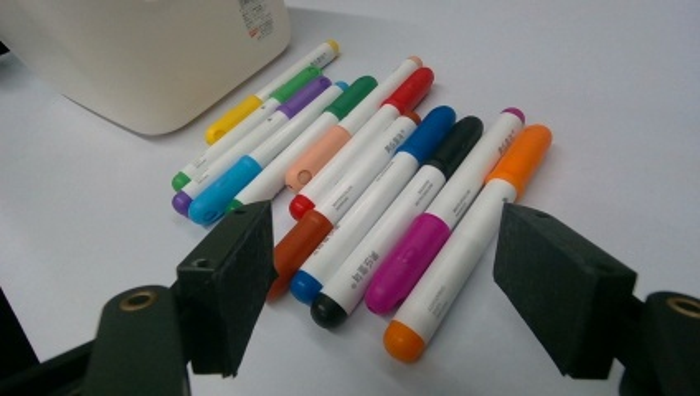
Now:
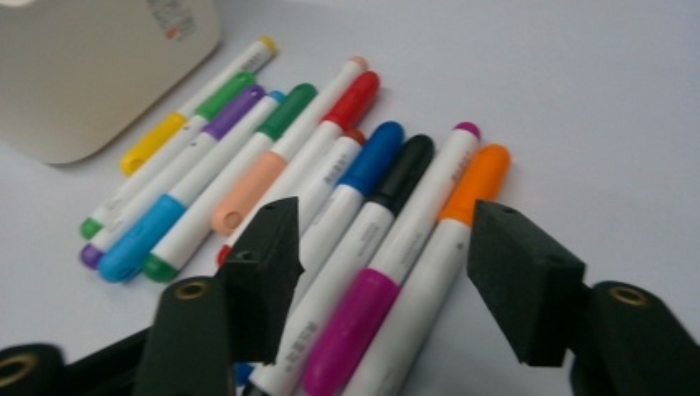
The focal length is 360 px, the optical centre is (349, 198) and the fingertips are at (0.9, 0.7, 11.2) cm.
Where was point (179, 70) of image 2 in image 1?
[255, 64]
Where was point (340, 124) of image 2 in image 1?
[399, 107]
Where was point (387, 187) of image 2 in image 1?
[440, 154]
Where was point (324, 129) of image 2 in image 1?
[385, 110]
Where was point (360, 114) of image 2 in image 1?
[416, 101]
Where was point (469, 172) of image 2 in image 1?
[514, 146]
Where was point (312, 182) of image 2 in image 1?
[374, 150]
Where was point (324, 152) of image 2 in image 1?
[384, 128]
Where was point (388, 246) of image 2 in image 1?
[442, 197]
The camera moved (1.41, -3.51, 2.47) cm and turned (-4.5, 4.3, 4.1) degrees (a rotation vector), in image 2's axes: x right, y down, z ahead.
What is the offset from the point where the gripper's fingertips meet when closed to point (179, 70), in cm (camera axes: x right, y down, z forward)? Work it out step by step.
In image 1: (255, 64)
Lens distortion: small
Corrected for the turn = (255, 64) rotated by (4.5, -4.3, -4.1) degrees = (211, 36)
Parallax in y = 36 − 70 = -34 px
Pixels from centre = 36 − 198 = -162 px
Depth = (focal length × move down − pixels from centre × move ahead) ÷ parallax = (360 × (-3.51) − (-162) × 2.47) ÷ (-34) = (-1263.6 − (-400.14)) ÷ (-34) = -863.46 ÷ (-34) = 25.4 cm
Right of the camera ≈ -12.1 cm
Down from the camera ≈ -9.1 cm
From the fingertips = (right, down, depth) − fingertips = (-12.1, -9.1, 25.4) − (0.9, 0.7, 11.2) = (-13.0, -9.8, 14.2) cm
Would the fingertips close on that exact spot? no
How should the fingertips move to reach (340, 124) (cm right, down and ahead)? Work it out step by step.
In image 1: (399, 107)
Lens distortion: small
Corrected for the turn = (399, 107) rotated by (4.5, -4.3, -4.1) degrees = (365, 75)
Parallax in y = 75 − 124 = -49 px
Pixels from centre = 75 − 198 = -123 px
Depth = (focal length × move down − pixels from centre × move ahead) ÷ parallax = (360 × (-3.51) − (-123) × 2.47) ÷ (-49) = (-1263.6 − (-303.81)) ÷ (-49) = -959.79 ÷ (-49) = 19.6 cm
Right of the camera = (x − centre x) × depth ÷ focal length = (340 − 349) × 19.6 ÷ 360 = -0.5 cm
Down from the camera = (y − centre y) × depth ÷ focal length = (124 − 198) × 19.6 ÷ 360 = -4.0 cm
From the fingertips = (right, down, depth) − fingertips = (-0.5, -4.0, 19.6) − (0.9, 0.7, 11.2) = (-1.4, -4.7, 8.4) cm
Would the fingertips close on that exact spot? no
